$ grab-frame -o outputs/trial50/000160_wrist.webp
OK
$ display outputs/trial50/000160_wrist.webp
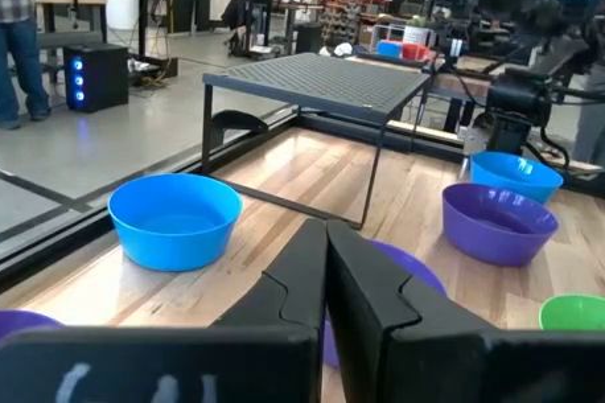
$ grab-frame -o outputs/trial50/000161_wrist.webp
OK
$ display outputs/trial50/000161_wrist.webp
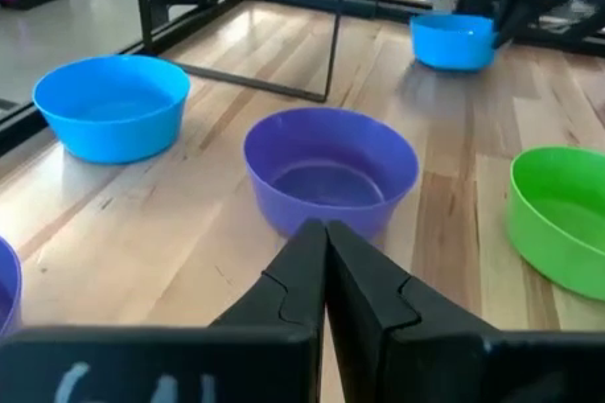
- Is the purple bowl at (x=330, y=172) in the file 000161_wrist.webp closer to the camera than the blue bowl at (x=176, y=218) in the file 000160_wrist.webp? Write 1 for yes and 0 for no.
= 1
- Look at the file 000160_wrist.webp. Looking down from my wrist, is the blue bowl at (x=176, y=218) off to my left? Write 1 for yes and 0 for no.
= 1
